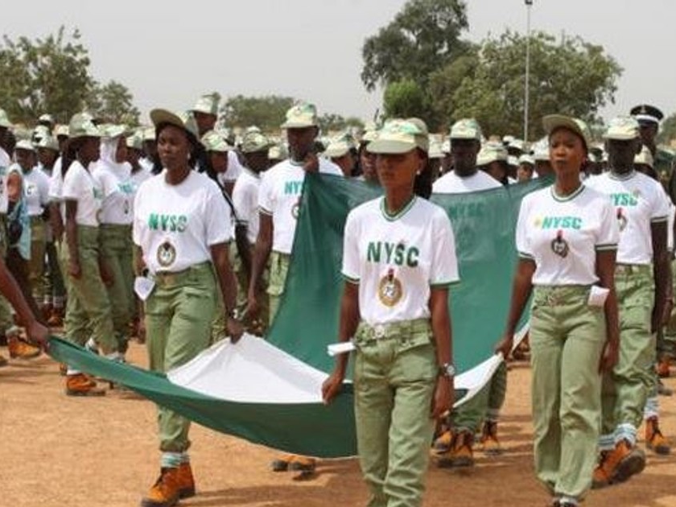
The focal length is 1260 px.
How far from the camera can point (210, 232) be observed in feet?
26.2

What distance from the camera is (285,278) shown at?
366 inches

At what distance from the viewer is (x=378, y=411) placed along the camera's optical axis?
6.27 meters

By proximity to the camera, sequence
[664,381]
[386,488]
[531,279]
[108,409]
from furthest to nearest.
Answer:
[664,381], [108,409], [531,279], [386,488]

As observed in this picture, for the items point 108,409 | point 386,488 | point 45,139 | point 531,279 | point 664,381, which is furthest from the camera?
point 45,139

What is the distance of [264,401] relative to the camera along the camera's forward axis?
7.61 meters

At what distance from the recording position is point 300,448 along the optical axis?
7.68 meters

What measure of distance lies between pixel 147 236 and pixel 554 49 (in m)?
64.0

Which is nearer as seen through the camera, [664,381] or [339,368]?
[339,368]

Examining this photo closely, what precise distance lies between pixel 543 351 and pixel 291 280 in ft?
7.65

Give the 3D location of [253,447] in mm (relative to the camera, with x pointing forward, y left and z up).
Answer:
(9657, 650, -1489)

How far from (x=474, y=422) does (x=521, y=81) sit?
60928 mm

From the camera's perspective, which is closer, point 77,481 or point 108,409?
point 77,481

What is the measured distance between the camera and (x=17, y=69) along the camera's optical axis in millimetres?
42777

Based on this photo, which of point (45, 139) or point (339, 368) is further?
point (45, 139)

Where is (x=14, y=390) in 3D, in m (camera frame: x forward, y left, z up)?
(12.11, 3.09, -1.31)

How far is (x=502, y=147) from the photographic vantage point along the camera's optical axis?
39.7ft

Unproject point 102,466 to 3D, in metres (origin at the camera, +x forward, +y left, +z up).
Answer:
(8.99, 1.67, -1.51)

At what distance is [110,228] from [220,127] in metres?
4.36

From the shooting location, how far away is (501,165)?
11532 mm

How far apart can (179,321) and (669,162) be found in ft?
13.2

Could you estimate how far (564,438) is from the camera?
7.23 metres

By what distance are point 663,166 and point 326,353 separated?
9.92 feet
